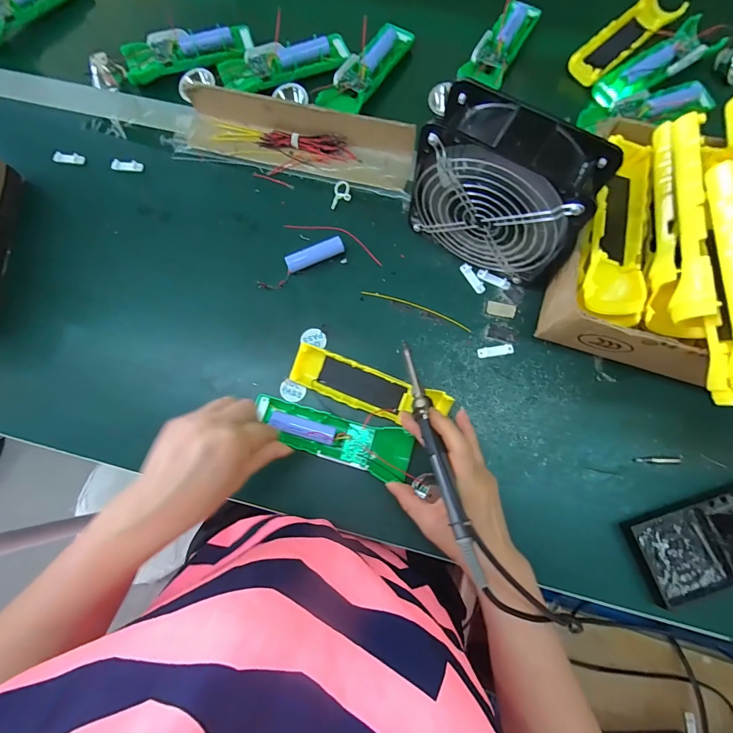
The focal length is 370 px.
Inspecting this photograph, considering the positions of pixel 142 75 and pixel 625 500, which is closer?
pixel 625 500

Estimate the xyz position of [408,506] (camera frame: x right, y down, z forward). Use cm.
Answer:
(3.7, 12.4, 32.9)

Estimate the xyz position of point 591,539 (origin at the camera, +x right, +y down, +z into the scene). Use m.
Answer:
(0.221, 0.170, 0.367)

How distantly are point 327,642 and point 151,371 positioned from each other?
361mm

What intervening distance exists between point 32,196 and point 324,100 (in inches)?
14.86

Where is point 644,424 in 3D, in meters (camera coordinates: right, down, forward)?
(0.284, 0.059, 0.381)

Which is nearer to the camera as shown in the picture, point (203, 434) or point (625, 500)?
point (203, 434)

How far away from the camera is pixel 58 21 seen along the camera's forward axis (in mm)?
558

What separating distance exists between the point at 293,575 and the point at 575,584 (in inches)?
11.41

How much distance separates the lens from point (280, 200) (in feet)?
1.466

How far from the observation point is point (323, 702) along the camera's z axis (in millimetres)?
179

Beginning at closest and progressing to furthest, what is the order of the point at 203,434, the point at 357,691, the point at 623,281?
the point at 357,691 < the point at 203,434 < the point at 623,281

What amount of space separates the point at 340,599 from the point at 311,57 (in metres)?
0.604

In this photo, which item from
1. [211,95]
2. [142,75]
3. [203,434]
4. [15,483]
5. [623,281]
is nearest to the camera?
[203,434]

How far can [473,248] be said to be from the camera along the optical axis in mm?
390

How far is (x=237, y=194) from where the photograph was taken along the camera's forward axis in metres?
0.453

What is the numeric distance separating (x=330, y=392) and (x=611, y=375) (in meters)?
0.295

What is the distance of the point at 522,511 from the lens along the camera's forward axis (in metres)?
0.370

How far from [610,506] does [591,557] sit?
5.3cm

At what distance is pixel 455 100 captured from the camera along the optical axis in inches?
12.24

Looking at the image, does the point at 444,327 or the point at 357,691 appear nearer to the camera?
the point at 357,691

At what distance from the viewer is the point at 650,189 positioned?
0.347 meters

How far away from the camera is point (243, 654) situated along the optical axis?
179 millimetres
